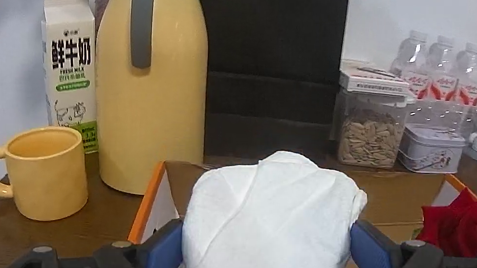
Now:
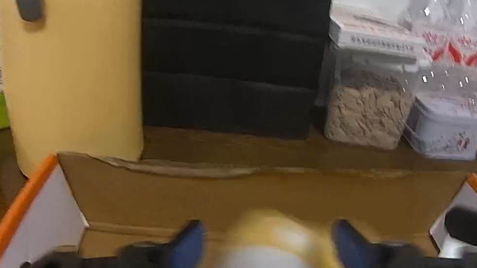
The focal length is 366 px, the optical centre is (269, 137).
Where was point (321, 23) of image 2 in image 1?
[333, 74]
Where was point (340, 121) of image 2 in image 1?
[349, 148]
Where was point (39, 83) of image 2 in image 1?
[139, 114]
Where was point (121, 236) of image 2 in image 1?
hidden
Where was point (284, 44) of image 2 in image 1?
[307, 90]
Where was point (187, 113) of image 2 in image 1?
[232, 145]
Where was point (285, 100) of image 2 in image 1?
[307, 133]
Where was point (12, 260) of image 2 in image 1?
[149, 225]
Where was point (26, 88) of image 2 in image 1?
[126, 117]
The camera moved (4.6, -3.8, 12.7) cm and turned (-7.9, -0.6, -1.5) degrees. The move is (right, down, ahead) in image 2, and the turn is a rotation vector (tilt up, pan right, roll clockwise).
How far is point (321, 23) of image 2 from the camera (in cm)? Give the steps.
Same point in image 1: (333, 74)
Lens distortion: too large to triangulate
Depth ≈ 37.8 cm
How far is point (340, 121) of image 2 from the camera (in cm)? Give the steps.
Same point in image 1: (349, 148)
Lens distortion: small
Without the rotation = (349, 148) rotated by (7.9, 0.6, 1.5) degrees = (354, 100)
Disparity in y = 100 - 121 = -21 px
Pixels from centre = 100 - 137 = -37 px
Depth = (focal length · move down - pixels from centre · move ahead) / disparity = (366 · (-3.8) - (-37) · 12.7) / (-21) = (-1390.8 - (-469.9)) / (-21) = -920.9 / (-21) = 43.9 cm
